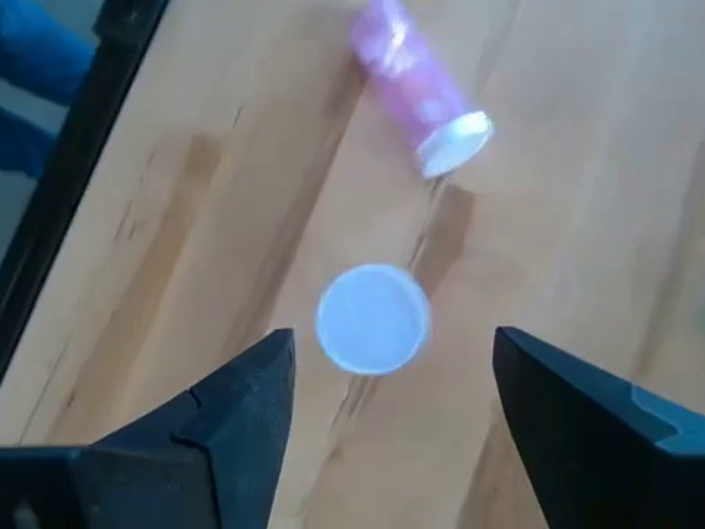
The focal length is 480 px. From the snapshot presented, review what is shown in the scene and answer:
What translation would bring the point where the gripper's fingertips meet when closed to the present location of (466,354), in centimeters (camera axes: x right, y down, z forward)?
(2.9, 1.4, 6.1)

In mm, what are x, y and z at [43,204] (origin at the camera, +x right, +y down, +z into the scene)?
(-129, -25, 199)

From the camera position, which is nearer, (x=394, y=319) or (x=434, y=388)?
(x=394, y=319)

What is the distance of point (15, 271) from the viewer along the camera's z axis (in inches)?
7.73

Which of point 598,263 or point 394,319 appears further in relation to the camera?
point 598,263

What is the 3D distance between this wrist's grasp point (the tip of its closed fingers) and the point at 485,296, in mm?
73

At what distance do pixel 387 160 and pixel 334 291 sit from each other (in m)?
0.08

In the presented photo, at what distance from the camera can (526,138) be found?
0.18 meters

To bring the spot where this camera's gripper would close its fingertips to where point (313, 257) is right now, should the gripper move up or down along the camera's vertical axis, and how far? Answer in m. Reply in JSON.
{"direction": "up", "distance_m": 0.021}

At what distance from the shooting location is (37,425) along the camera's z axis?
0.611 ft

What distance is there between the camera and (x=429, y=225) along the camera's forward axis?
0.583 feet

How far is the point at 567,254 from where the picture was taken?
170 mm

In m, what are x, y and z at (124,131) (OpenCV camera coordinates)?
(-0.096, -0.056, 0.199)

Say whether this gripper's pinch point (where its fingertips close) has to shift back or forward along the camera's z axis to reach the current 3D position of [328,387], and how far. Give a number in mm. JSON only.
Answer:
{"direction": "forward", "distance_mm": 65}

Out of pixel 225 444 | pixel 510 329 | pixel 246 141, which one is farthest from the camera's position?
pixel 246 141

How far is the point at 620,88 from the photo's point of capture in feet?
0.57

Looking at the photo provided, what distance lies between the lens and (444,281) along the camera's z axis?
17.4cm

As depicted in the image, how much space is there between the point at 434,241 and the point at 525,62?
0.08 meters

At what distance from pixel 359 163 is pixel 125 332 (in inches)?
4.45

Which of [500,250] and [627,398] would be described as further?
[500,250]

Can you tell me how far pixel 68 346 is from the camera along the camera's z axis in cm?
18.9

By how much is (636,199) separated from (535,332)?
0.200ft

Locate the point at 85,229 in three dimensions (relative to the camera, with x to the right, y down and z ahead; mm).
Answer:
(-109, -14, 195)

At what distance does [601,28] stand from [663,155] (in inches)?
2.14

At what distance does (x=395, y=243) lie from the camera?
178 mm

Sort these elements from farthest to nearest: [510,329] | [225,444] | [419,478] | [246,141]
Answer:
[246,141]
[419,478]
[510,329]
[225,444]

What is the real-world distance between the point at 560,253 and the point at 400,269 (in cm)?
5.8
